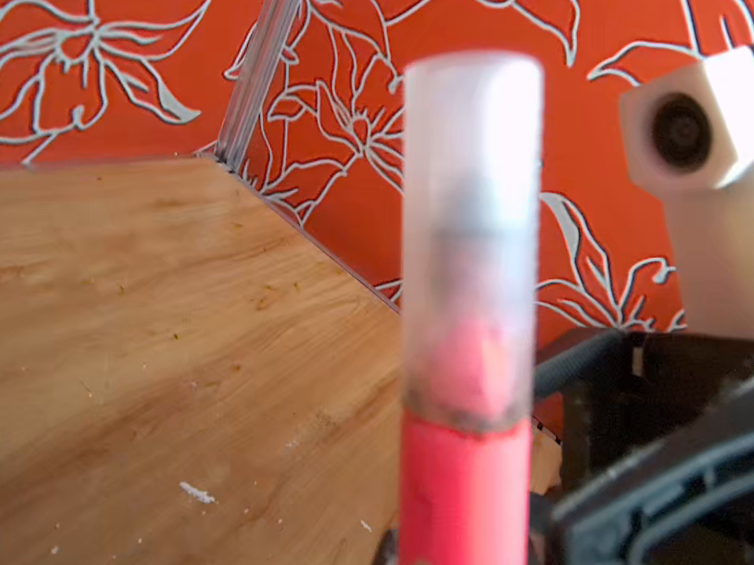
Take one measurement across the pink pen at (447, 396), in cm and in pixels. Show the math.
Actual size ≈ 1.3 cm
Edges: (403, 396), (530, 398)
Size in the image = √((530 − 403)² + (398 − 396)²) = 127 px
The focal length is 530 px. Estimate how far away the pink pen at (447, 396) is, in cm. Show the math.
Distance from the camera = focal length × actual size ÷ size in the image = 530 × 1.3 ÷ 127 = 5.4 cm
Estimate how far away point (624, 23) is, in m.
0.640
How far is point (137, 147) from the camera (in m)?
0.742
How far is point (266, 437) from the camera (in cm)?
47.2
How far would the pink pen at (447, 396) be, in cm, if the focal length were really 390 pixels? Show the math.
Distance from the camera = focal length × actual size ÷ size in the image = 390 × 1.3 ÷ 127 = 4.0 cm
